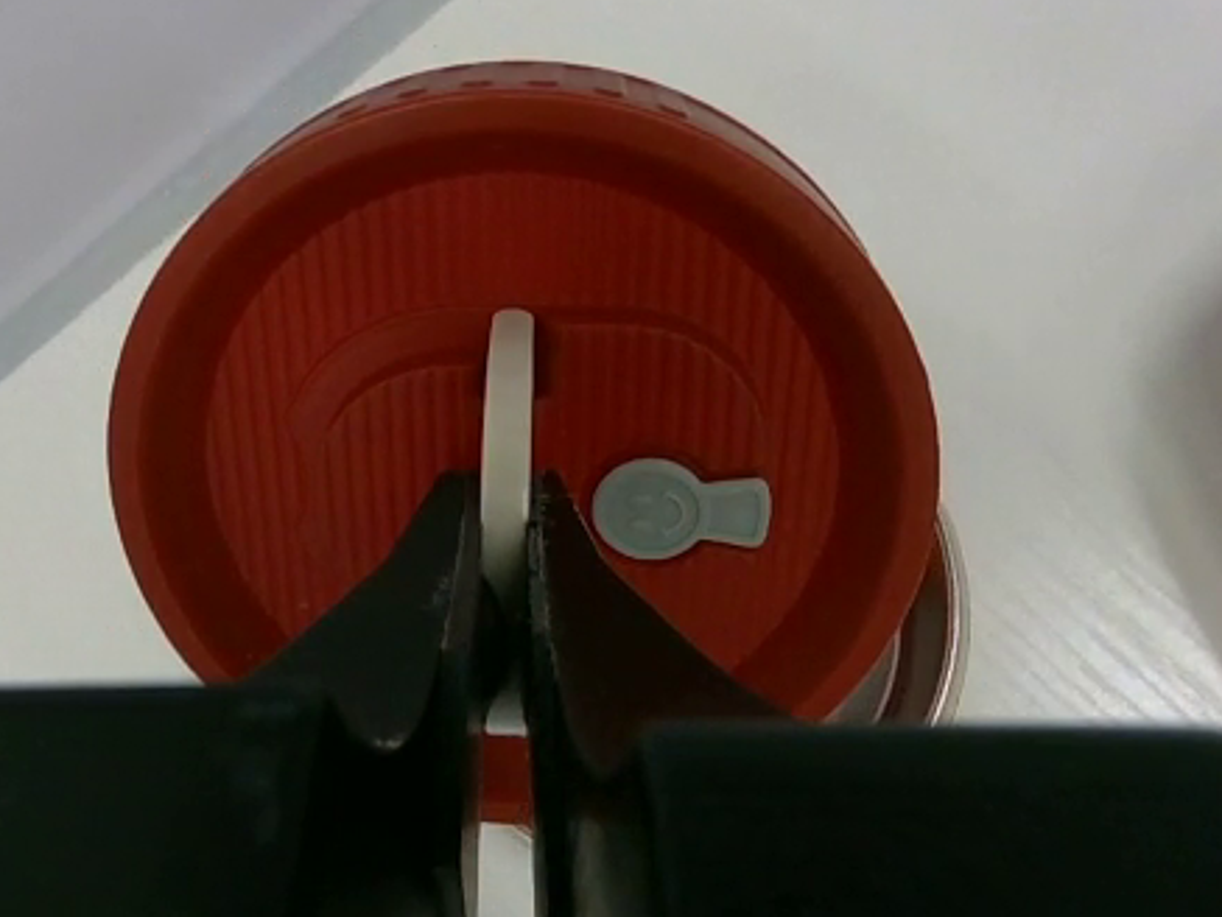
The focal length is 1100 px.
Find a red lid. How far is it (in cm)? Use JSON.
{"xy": [722, 336], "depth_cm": 14.1}
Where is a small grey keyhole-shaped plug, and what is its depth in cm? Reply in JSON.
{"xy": [655, 510], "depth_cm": 14.7}
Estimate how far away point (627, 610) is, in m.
0.095
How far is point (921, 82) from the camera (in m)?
0.293
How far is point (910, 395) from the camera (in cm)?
14.0
